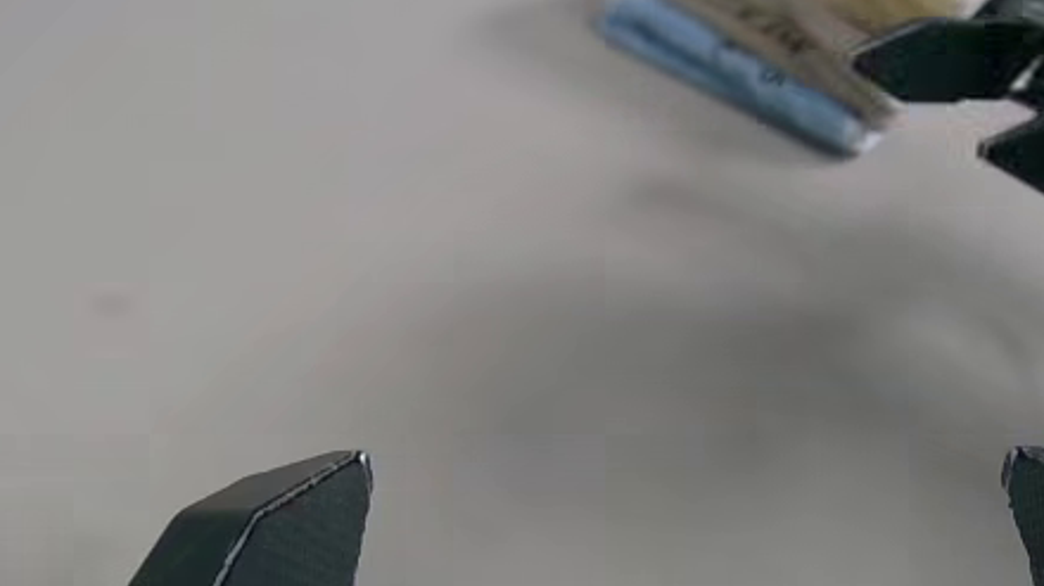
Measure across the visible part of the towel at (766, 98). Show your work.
Actual size ~ 16.2 cm
Edges: (611, 2), (855, 153)
Size in pixels = sqrt((855 - 611)**2 + (153 - 2)**2) = 287 px
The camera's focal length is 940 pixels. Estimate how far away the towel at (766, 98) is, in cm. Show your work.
Distance = focal length * actual size / size in pixels = 940 * 16.2 / 287 = 53.1 cm
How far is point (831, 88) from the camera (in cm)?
49.9
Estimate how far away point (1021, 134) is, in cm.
28.0
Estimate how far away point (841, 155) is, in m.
0.517
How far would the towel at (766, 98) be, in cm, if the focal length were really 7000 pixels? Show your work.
Distance = focal length * actual size / size in pixels = 7000 * 16.2 / 287 = 395.1 cm
